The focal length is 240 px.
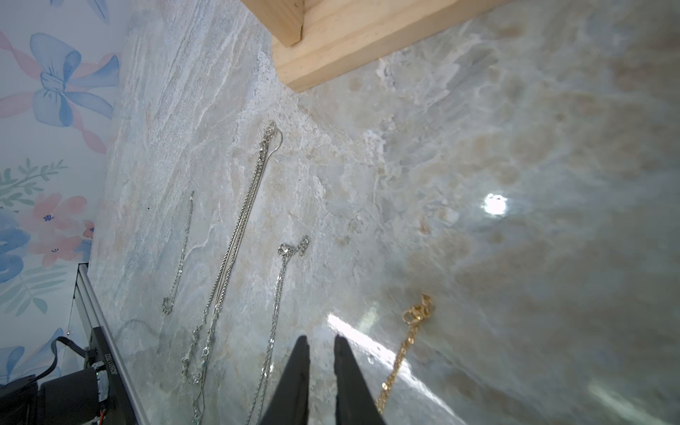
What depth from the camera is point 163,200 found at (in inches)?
11.28

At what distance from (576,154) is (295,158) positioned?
0.136 metres

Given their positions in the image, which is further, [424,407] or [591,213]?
[424,407]

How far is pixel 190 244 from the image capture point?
0.241 metres

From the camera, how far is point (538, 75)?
9.1 cm

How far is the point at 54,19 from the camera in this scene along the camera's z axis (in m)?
0.417

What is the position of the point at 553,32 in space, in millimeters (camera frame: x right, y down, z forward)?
(86, -63, 90)

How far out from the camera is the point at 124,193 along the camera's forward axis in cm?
37.7

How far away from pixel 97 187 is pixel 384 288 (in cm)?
66.6

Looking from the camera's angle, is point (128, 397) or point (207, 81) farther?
point (128, 397)

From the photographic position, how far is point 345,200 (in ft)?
0.453

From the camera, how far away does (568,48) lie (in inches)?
3.42

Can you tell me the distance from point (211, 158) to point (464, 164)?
0.214 m

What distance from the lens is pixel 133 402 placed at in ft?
0.980

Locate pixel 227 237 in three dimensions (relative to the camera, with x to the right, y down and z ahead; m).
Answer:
(-0.084, 0.020, 0.204)

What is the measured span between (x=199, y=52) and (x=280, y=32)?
0.551ft

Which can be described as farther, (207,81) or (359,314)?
(207,81)

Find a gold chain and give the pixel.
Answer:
(405,349)
